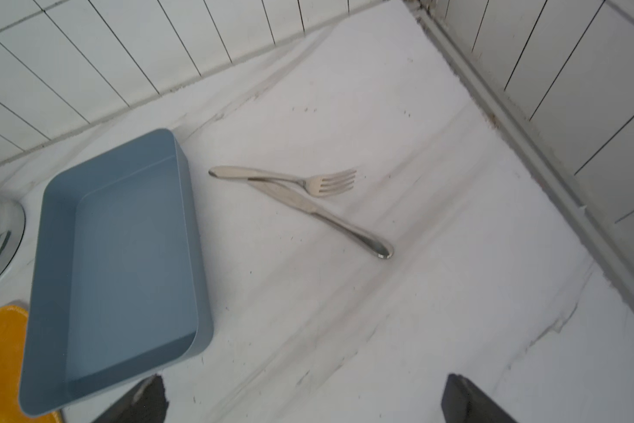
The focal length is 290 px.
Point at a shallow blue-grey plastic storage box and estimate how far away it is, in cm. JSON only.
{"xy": [119, 312], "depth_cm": 32.7}
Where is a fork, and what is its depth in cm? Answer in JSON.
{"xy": [321, 186], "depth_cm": 33.8}
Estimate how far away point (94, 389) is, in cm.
29.7
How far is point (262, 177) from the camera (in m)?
0.357
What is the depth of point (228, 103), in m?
0.434
